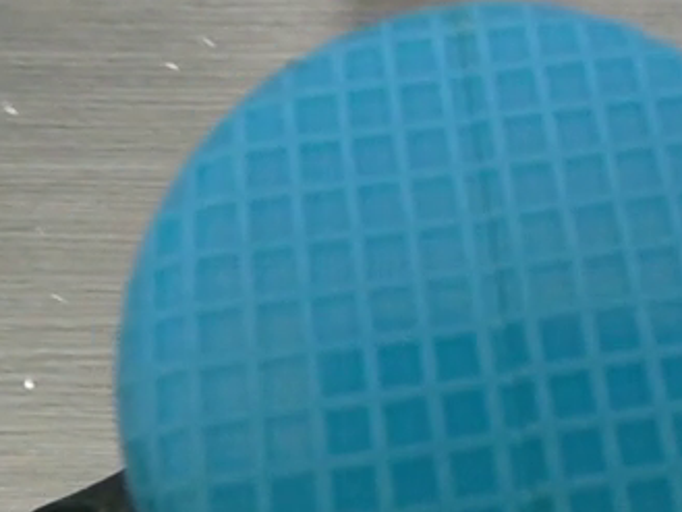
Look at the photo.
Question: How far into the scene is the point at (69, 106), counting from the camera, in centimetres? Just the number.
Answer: 24.5

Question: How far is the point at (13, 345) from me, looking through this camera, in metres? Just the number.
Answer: 0.282

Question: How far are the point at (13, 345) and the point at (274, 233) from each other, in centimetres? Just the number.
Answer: 23.4

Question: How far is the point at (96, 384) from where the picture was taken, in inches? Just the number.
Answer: 11.2

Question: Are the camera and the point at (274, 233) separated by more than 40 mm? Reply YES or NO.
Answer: YES

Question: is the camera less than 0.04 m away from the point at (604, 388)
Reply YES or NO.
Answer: NO

